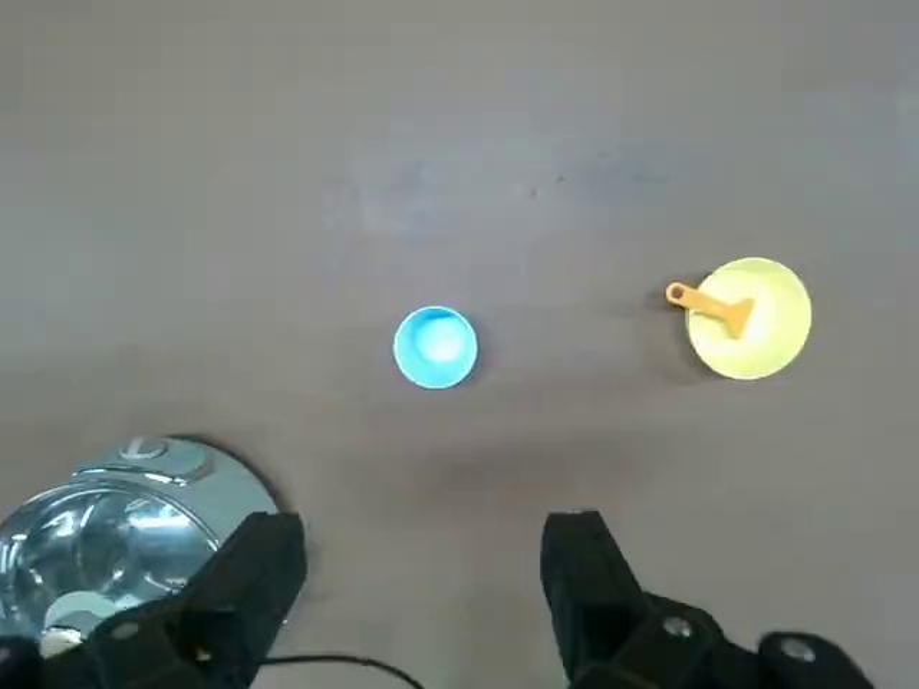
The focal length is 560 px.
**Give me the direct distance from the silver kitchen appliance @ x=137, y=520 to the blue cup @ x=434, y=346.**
about 33.6 cm

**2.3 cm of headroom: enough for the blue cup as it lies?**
no

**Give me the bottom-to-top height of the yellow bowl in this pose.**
about 4.1 cm

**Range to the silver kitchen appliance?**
about 53.6 cm

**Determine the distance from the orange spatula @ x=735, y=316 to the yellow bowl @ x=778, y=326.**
about 4.9 cm

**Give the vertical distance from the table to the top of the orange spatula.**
about 5.0 cm

